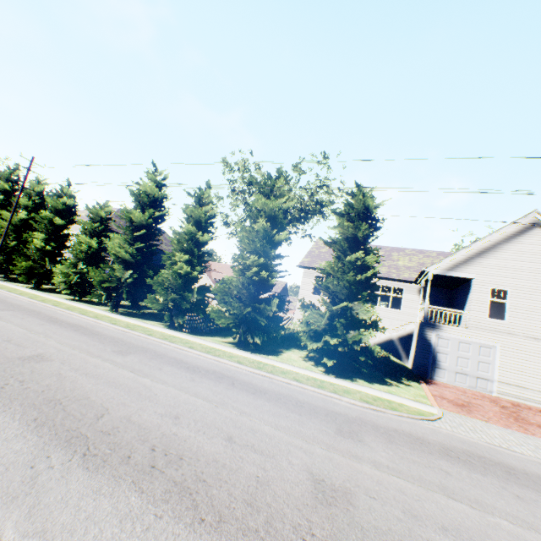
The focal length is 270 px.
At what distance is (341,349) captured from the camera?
17.8m

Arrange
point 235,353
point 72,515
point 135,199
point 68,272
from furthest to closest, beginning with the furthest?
point 68,272, point 135,199, point 235,353, point 72,515

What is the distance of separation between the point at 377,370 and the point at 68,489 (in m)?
15.1

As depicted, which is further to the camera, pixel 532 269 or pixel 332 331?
pixel 532 269

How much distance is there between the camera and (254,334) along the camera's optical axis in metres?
15.5

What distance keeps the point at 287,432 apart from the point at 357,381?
341 inches

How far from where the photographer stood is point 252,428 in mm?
5914

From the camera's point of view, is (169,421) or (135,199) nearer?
(169,421)

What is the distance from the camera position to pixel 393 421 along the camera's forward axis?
8.53 m

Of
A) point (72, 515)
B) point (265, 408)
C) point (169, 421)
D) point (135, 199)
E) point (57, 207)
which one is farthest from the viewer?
point (57, 207)

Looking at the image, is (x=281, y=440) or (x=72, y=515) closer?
(x=72, y=515)

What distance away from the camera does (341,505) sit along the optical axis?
4.02 metres

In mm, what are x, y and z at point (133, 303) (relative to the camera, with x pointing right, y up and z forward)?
(-10553, -2500, 20781)

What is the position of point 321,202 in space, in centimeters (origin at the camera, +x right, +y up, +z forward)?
(691, 919, 3653)

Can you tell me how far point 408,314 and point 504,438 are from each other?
1399 centimetres

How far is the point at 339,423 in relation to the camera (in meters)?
7.41

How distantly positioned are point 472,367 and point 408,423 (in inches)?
432

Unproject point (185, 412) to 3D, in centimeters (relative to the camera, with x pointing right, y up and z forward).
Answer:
(-187, -313, 595)

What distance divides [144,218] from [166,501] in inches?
823

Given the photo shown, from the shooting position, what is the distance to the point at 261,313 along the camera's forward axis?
1616cm

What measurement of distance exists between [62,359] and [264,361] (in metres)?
8.23

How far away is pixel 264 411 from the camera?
7070 mm

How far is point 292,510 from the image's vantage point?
12.2 ft
